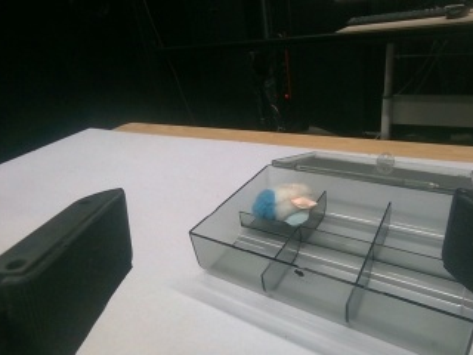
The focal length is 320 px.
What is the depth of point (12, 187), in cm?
47.5
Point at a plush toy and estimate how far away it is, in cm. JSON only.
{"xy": [283, 203], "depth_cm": 26.3}
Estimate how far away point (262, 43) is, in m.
1.162
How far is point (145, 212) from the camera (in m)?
0.361
